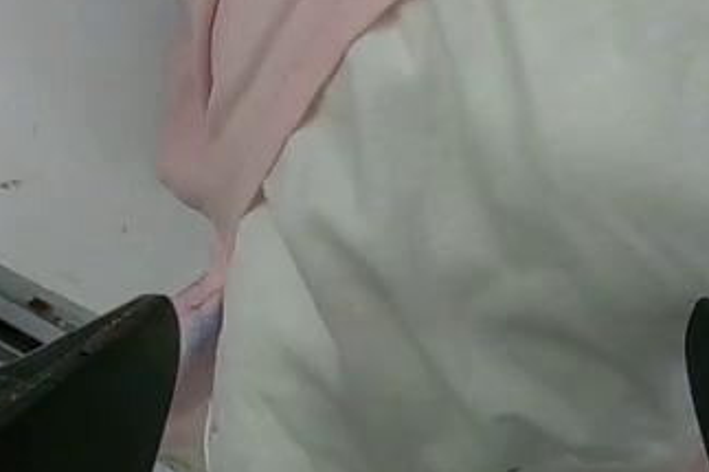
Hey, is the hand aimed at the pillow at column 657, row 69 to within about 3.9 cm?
no

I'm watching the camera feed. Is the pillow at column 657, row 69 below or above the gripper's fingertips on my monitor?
above

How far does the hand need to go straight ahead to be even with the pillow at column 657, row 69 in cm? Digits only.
2.5

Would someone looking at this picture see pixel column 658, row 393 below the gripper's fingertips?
yes

